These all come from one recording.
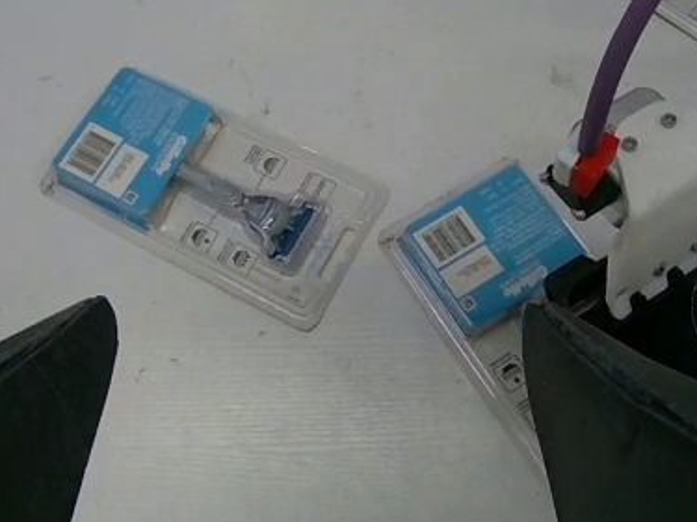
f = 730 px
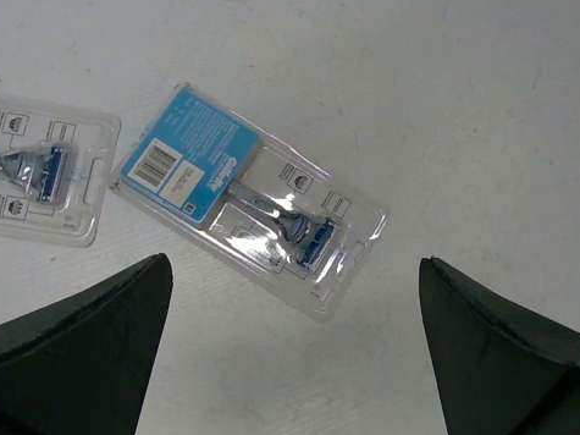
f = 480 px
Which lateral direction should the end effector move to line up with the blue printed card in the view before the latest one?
right
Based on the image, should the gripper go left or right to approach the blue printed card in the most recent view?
left
